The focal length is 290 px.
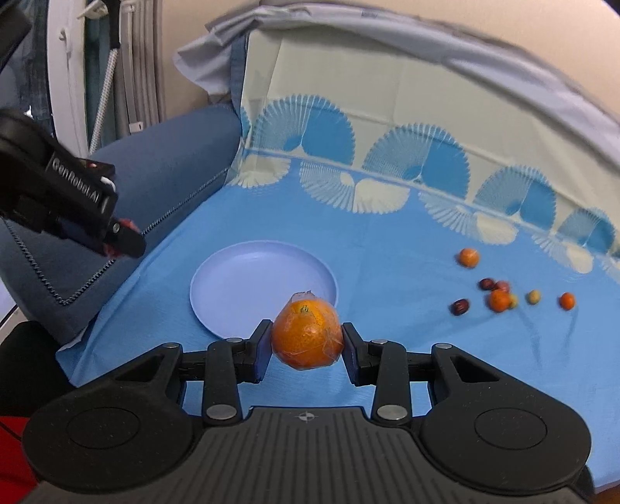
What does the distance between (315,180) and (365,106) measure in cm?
22.6

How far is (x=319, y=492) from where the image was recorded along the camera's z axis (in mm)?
36

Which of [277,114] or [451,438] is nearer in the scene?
[451,438]

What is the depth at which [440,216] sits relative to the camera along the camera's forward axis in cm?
61.2

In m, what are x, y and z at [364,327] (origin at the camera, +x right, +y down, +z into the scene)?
(0.074, 0.089, 0.373)

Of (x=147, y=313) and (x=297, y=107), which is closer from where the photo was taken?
(x=147, y=313)

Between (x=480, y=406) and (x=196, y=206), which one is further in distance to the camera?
(x=196, y=206)

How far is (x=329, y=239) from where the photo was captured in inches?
20.71

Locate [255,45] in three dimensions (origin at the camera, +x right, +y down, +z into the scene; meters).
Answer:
(-0.140, -0.566, 0.606)

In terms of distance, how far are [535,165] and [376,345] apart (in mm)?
786

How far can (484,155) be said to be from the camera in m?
0.597

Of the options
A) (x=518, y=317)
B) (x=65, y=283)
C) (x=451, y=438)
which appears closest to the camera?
(x=451, y=438)

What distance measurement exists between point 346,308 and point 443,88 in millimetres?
572

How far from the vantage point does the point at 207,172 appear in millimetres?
585

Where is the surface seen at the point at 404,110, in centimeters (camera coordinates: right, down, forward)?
(23.1, -35.9, 60.5)

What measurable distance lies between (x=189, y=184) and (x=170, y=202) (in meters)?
0.067

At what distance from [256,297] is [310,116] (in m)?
0.489

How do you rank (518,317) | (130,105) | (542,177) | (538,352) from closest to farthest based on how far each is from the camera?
(538,352) < (518,317) < (542,177) < (130,105)

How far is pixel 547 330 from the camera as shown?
36.3cm

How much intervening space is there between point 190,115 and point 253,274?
1.558ft

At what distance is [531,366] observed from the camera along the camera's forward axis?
31.1cm

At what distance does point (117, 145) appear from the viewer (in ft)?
1.416

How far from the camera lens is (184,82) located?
34.31 inches
